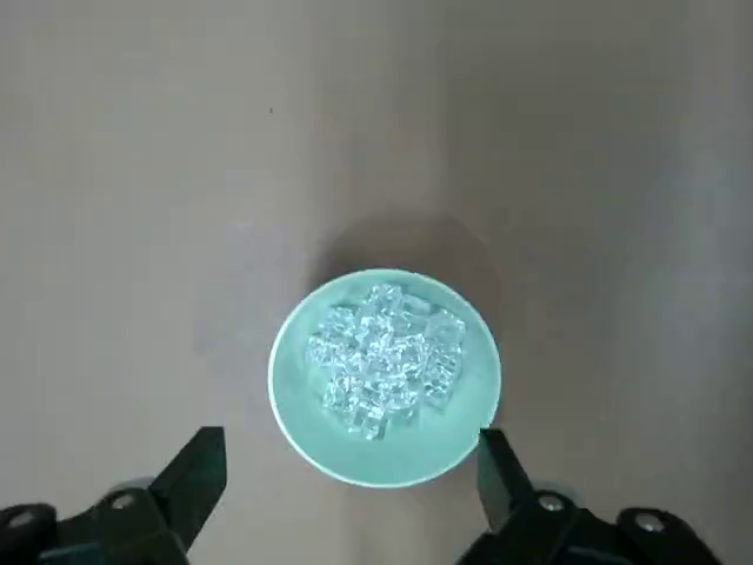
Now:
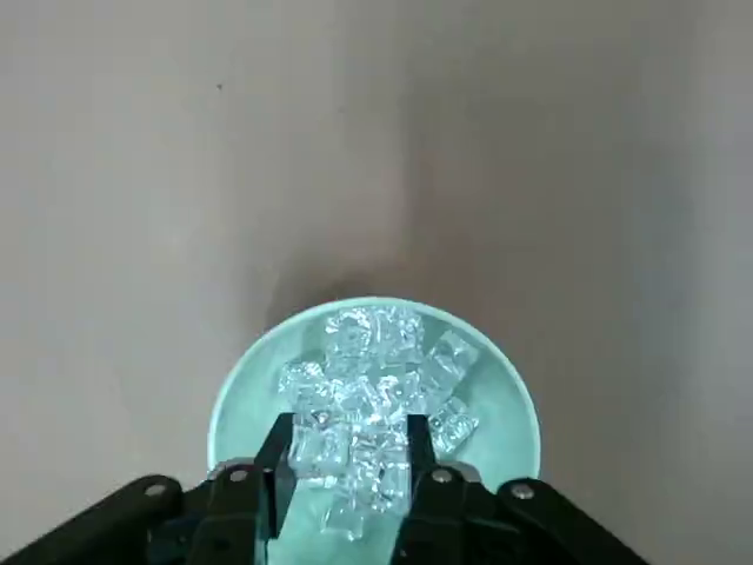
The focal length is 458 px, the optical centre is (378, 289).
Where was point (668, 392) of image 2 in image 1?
[609, 344]
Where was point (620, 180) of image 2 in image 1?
[571, 182]
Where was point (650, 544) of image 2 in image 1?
[594, 462]
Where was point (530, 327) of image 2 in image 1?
[502, 293]
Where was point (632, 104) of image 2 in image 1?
[580, 124]
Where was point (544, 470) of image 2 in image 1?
[513, 403]
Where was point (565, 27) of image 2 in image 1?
[529, 67]
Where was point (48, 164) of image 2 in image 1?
[143, 168]
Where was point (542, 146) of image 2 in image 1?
[512, 156]
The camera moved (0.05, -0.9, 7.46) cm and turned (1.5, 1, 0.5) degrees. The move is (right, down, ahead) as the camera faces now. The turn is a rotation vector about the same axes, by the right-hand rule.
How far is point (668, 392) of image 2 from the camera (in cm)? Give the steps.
Same point in image 1: (609, 344)
Lens distortion: small
With the camera's turn undone = (609, 344) rotated by (-1.5, -1, -0.5) degrees = (600, 354)
Shift in x = 600 - 668 = -68 px
Pixels from centre = 600 - 378 = 222 px
Depth = (focal length * move right - pixels from centre * move ahead) / shift = (458 * 0.05 - 222 * 7.46) / (-68) = (22.9 - 1656.12) / (-68) = -1633.22 / (-68) = 24.0 cm
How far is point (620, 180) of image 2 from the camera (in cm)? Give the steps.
Same point in image 1: (571, 182)
Lens distortion: small
With the camera's turn undone = (571, 182) rotated by (-1.5, -1, -0.5) degrees = (560, 194)
Shift in x = 560 - 620 = -60 px
Pixels from centre = 560 - 378 = 182 px
Depth = (focal length * move right - pixels from centre * move ahead) / shift = (458 * 0.05 - 182 * 7.46) / (-60) = (22.9 - 1357.72) / (-60) = -1334.82 / (-60) = 22.2 cm
